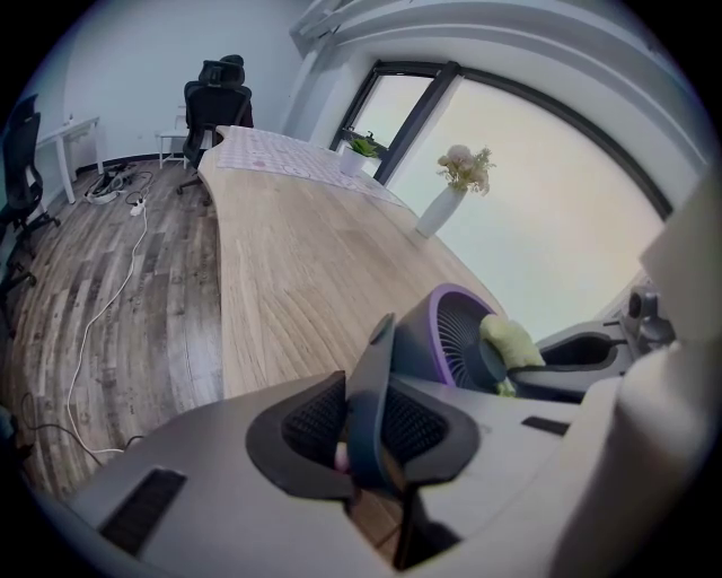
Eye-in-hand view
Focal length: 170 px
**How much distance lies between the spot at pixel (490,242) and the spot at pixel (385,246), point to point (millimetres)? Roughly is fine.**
838

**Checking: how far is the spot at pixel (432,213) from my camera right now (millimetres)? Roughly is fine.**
486

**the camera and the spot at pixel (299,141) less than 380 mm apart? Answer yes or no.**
no

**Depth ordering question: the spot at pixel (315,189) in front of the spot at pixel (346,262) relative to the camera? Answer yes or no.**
no

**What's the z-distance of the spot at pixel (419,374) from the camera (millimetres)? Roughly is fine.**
106

